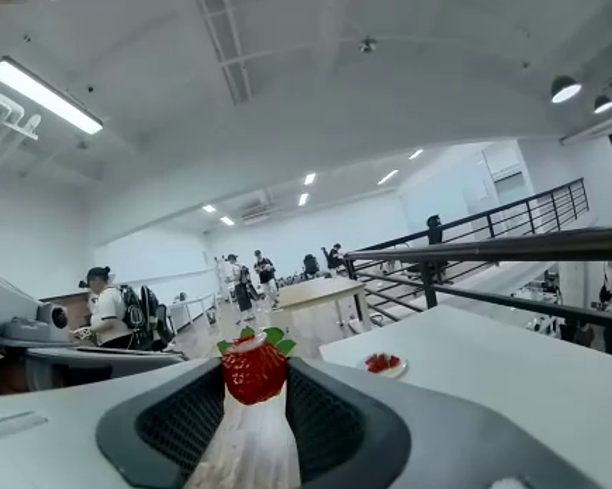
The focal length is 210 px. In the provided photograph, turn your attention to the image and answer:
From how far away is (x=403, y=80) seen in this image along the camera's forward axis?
9.341ft

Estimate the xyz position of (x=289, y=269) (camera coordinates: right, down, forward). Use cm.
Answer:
(-44.7, 66.7, 572.1)

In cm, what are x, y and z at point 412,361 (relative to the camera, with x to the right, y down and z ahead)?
(34.7, 35.5, 59.8)

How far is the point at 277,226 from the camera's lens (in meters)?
5.587

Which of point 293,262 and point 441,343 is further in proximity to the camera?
point 293,262

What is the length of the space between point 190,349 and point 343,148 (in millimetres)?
4107

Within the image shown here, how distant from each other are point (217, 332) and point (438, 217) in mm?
4591

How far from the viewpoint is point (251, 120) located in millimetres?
2625

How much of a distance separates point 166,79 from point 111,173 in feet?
5.798

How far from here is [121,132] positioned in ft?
6.669

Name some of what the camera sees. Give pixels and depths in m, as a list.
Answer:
- strawberry (253, 374): 0.085 m
- plate (383, 361): 0.602 m

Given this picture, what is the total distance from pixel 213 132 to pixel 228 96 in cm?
55.4

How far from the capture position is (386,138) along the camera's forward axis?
2.872 metres

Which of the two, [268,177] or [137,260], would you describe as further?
[137,260]

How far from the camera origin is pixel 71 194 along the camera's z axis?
200.2cm

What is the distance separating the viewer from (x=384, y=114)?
2851 mm

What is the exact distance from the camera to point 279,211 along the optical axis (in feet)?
18.332
